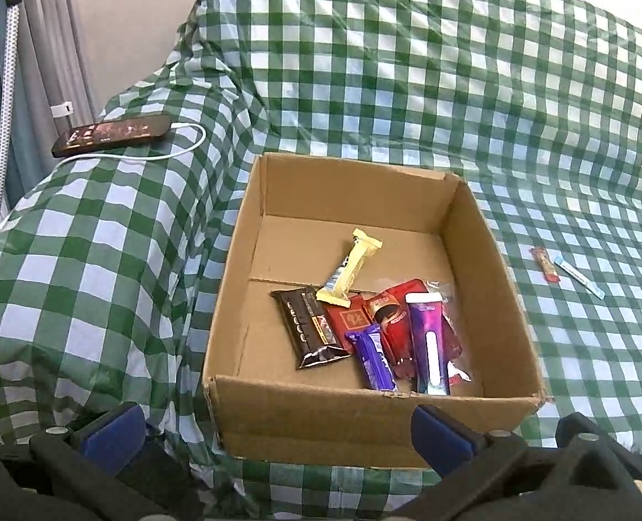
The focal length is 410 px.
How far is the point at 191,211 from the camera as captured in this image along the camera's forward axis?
1.710 feet

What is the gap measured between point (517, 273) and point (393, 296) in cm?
26.4

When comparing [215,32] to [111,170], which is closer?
[111,170]

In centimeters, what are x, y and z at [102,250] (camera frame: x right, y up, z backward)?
(-20.9, 1.4, -35.5)

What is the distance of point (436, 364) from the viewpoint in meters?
0.397

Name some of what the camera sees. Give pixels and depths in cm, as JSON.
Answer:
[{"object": "thin light-blue stick", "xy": [581, 278], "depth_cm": 60.6}, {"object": "open cardboard box", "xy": [368, 423], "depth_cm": 31.3}, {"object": "phone", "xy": [112, 134], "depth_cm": 47.5}, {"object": "dark brown bar", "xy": [311, 327], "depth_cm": 43.5}, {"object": "green checked cloth", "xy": [401, 77], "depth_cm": 74.0}, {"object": "small red bar", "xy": [544, 264], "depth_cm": 62.2}]

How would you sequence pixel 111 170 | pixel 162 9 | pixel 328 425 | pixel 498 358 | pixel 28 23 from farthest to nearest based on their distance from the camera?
pixel 162 9 > pixel 28 23 > pixel 111 170 > pixel 498 358 > pixel 328 425

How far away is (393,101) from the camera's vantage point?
2.507ft

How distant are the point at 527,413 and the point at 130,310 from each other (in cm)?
36.9

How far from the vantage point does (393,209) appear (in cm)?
58.6

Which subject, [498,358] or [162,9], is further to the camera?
[162,9]

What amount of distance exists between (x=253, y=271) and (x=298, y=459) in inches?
9.45

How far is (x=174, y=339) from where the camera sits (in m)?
0.420

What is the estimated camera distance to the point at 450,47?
2.298 ft

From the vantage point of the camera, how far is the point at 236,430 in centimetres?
32.3

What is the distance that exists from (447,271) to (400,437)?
28.1 cm

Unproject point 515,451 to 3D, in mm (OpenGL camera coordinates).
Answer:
(47, -43, -80)

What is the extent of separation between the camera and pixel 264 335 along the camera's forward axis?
0.440m
